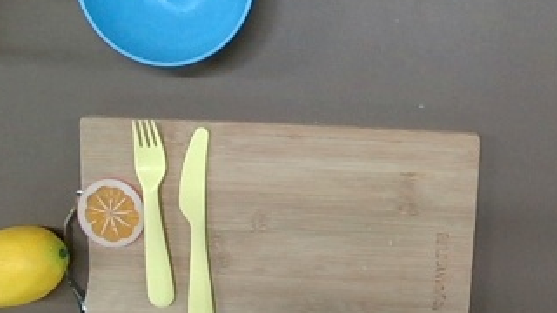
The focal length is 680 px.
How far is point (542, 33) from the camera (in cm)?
55.0
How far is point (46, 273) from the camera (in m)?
0.540
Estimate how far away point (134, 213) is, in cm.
55.8
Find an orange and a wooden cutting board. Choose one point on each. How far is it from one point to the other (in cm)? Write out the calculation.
Orange: at (110, 207), depth ≈ 55.8 cm
Wooden cutting board: at (342, 228), depth ≈ 56.3 cm
Difference in the image plane ≈ 19.3 cm
Depth difference = 56.3 - 55.8 = 0.5 cm
Total distance = √(difference in the image plane² + depth difference²) = √(19.3² + 0.5²) = 19.3 cm
